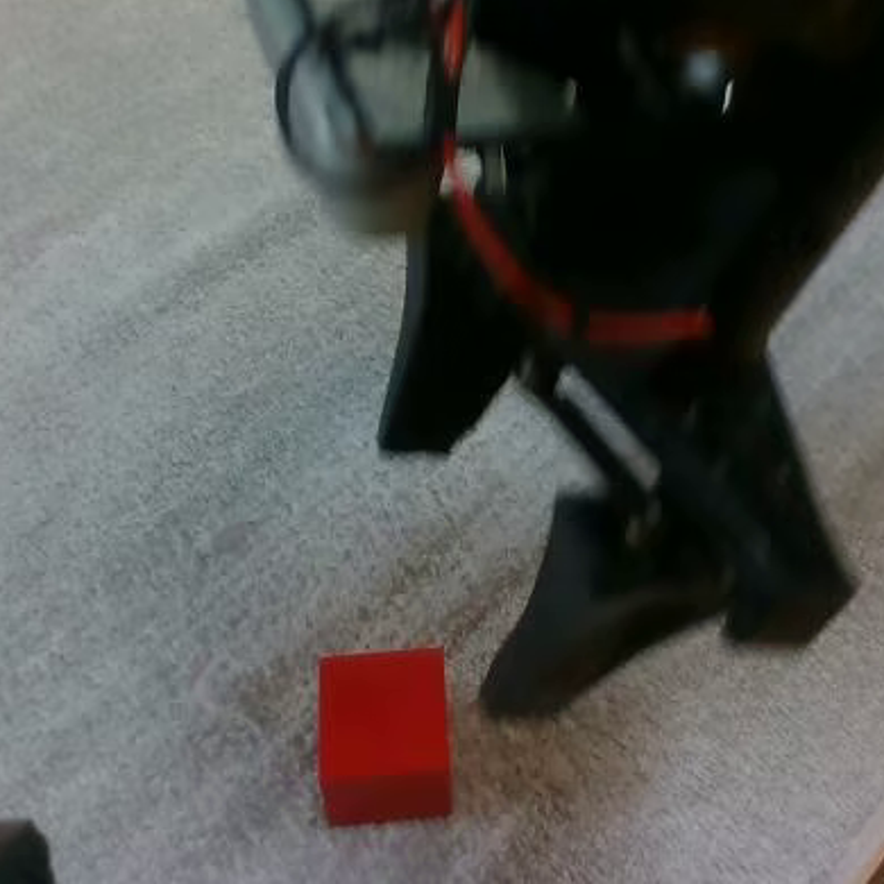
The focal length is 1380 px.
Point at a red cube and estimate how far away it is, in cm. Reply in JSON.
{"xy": [381, 701], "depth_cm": 38.1}
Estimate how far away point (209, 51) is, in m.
0.582
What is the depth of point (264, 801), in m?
0.398
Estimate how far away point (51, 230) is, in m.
0.498
